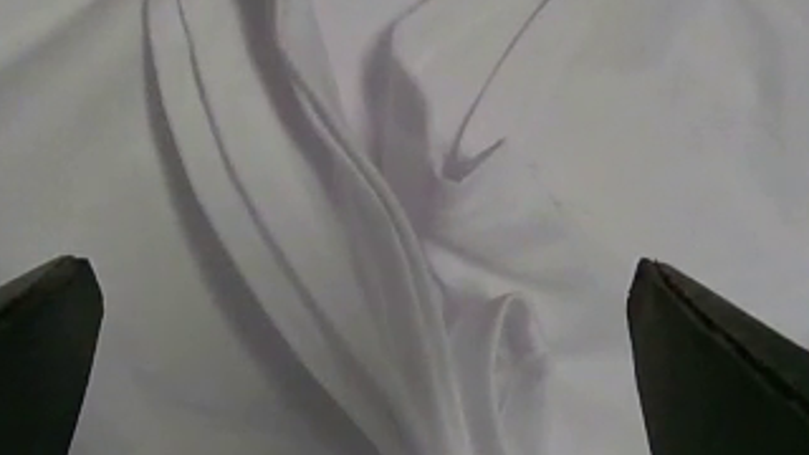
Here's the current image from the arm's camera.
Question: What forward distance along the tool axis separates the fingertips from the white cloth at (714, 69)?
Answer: approx. 128 mm

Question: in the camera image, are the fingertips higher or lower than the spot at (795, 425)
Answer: higher

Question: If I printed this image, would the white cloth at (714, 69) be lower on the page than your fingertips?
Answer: no

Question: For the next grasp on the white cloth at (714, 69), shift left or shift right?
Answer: right

